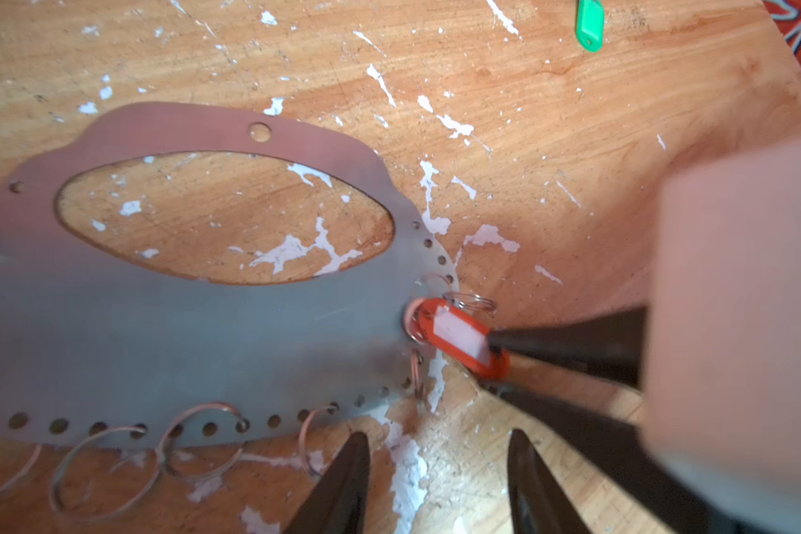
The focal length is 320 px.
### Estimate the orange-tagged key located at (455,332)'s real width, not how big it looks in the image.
Around 1.8cm across.

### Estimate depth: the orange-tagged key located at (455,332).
It's about 13.5cm away.

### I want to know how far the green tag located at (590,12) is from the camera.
23.0cm.

